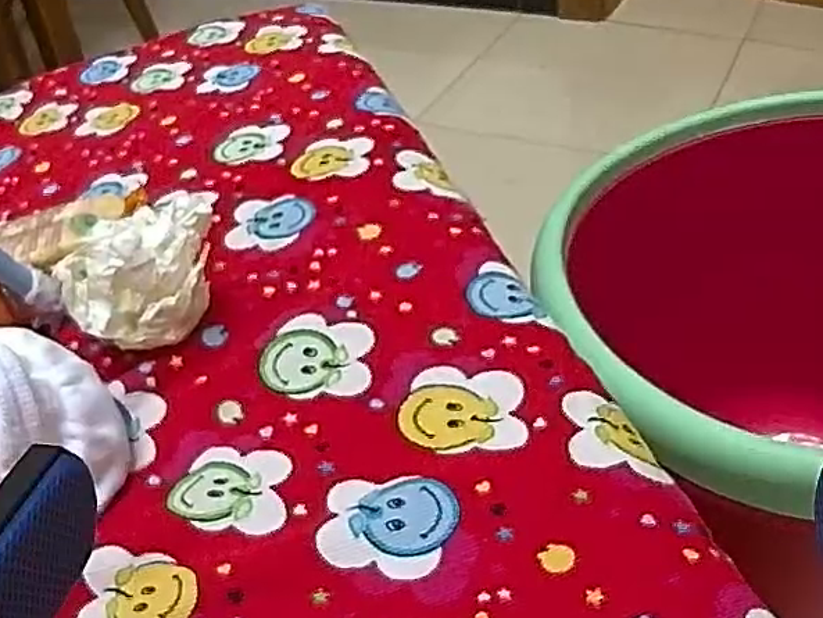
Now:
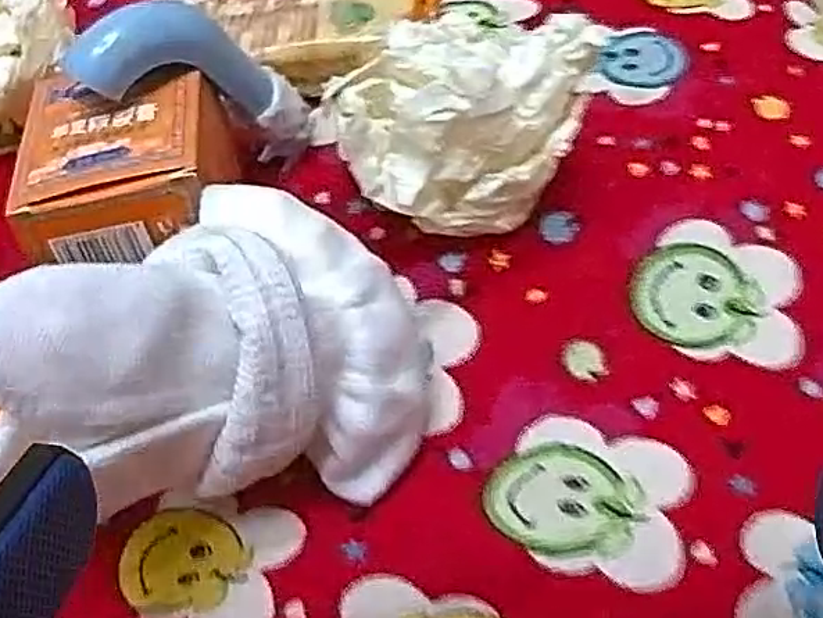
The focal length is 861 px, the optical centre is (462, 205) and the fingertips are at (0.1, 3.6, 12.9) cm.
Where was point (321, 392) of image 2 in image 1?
[49, 431]
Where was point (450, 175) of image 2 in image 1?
[126, 309]
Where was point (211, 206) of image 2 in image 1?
out of view
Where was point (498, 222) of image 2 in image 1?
[167, 336]
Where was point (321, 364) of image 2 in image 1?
[47, 415]
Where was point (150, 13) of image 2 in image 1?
out of view
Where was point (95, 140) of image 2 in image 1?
out of view
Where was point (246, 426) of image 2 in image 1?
[6, 450]
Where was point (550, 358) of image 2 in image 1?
[209, 415]
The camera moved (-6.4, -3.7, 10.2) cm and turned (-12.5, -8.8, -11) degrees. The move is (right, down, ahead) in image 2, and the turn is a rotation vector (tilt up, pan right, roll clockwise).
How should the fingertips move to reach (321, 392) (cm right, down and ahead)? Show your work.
Same point in image 1: (49, 431)
Lens distortion: too large to triangulate
Estimated depth ≈ 14.2 cm
Right of the camera = (x - centre x) · depth / focal length = (321 - 462) · 14.2 / 861 = -2.3 cm
Down from the camera = (y - centre y) · depth / focal length = (392 - 205) · 14.2 / 861 = 3.1 cm
Offset = (right, down, depth) - fingertips = (-2.3, 3.1, 14.2) - (0.1, 3.6, 12.9) = (-2.4, -0.5, 1.3) cm
If I closed now, would that point be between the fingertips? maybe
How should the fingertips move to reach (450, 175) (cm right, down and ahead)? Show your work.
Same point in image 1: (126, 309)
Lens distortion: too large to triangulate
Estimated depth ≈ 17.4 cm
Right of the camera = (x - centre x) · depth / focal length = (450 - 462) · 17.4 / 861 = -0.2 cm
Down from the camera = (y - centre y) · depth / focal length = (175 - 205) · 17.4 / 861 = -0.6 cm
Offset = (right, down, depth) - fingertips = (-0.2, -0.6, 17.4) - (0.1, 3.6, 12.9) = (-0.3, -4.2, 4.5) cm
If I closed now, would that point be between the fingertips? no
